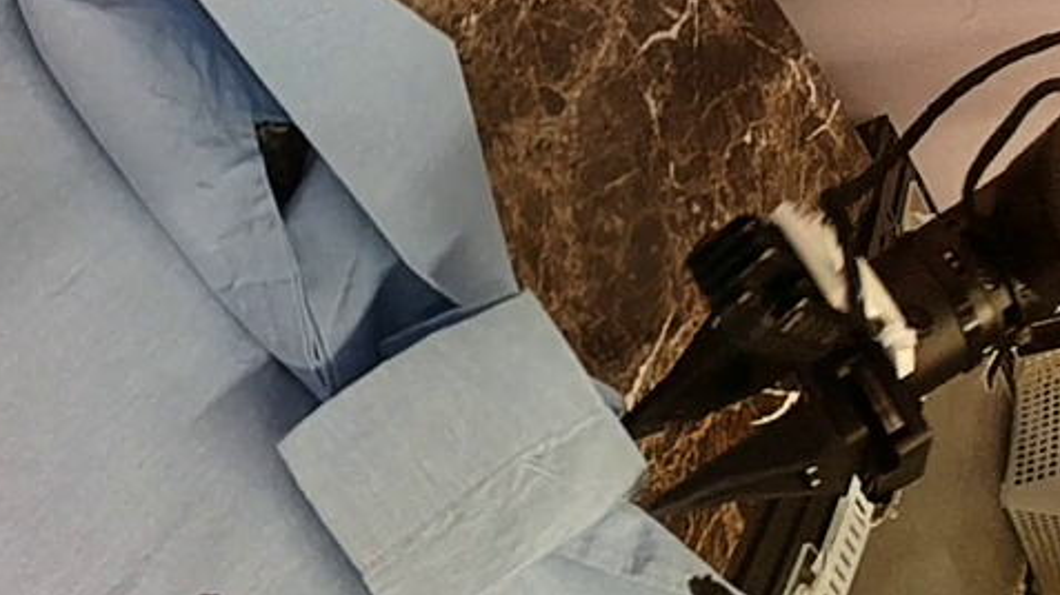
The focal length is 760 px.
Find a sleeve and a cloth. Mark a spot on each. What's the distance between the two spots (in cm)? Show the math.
Sleeve: at (474, 451), depth ≈ 24.2 cm
Cloth: at (74, 385), depth ≈ 21.6 cm
Offset across the image ≈ 12.8 cm
Depth offset = 24.2 − 21.6 = 2.6 cm
Total distance = √(offset across the image² + depth offset²) = √(12.8² + 2.6²) = 13.1 cm
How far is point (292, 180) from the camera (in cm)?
26.5
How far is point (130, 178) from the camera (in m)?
0.237
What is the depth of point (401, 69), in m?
0.247
